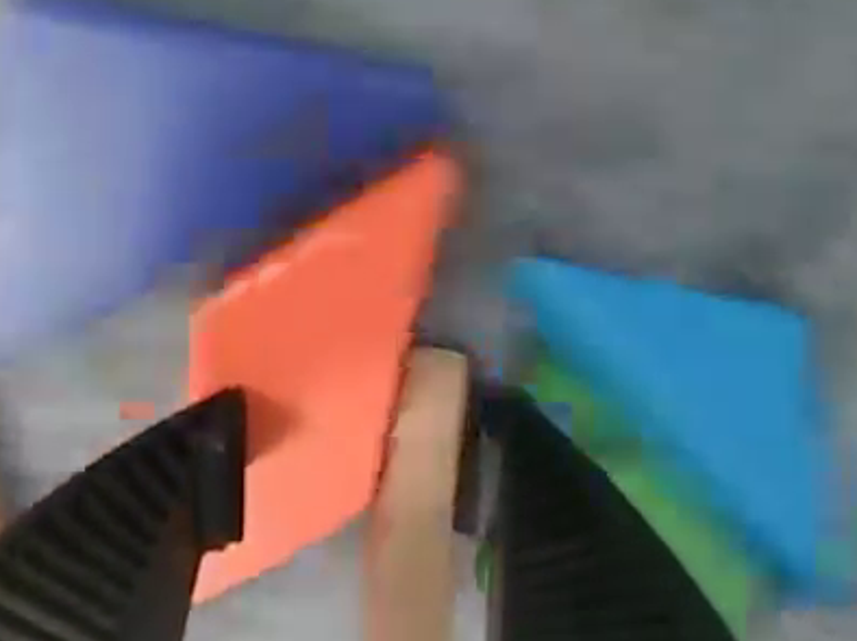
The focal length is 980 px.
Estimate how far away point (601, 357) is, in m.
0.110
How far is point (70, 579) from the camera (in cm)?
9.1
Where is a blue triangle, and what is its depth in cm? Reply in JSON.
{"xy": [712, 372], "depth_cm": 10.8}
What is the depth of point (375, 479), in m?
0.120
